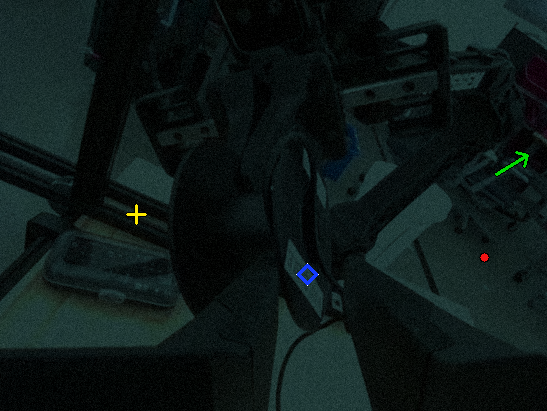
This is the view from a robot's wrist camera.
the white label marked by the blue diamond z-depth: 14 cm
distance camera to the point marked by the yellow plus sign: 56 cm
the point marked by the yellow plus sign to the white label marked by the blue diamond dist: 47 cm
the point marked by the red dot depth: 313 cm
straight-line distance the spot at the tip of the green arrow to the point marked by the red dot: 114 cm
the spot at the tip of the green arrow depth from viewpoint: 345 cm
